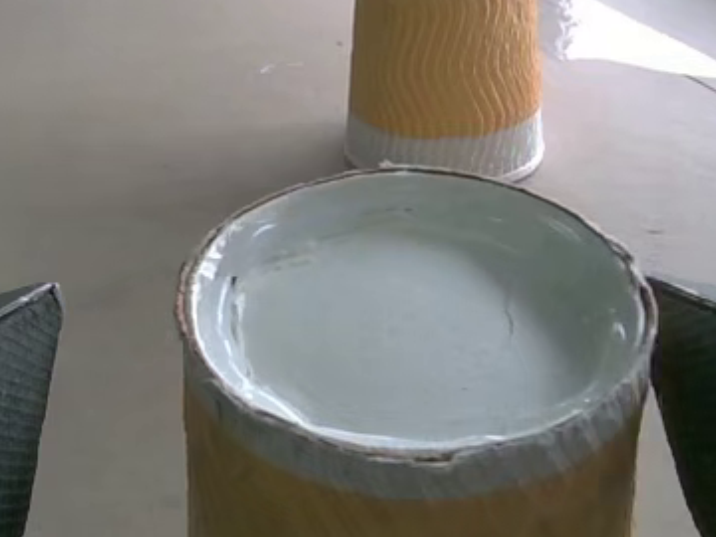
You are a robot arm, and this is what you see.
### Check whether the spot at 285,384 lies at a greater depth than the spot at 651,38.
nope

### Check whether the spot at 277,172 lies at a greater depth than the spot at 174,46.
nope

### Check whether the spot at 557,271 lies at a greater depth than the spot at 579,60.
nope

### Checking: how far is the spot at 396,122 from my camera right now in m? Tell me briefly.
About 0.257 meters.

### How long would a straight line from the spot at 579,60 to the spot at 651,38 be in m? Tell me briefly.
I'd say 0.051 meters.

### need distance the spot at 396,122 to the spot at 277,172
I need it in m. Tell me briefly.
Roughly 0.052 meters.

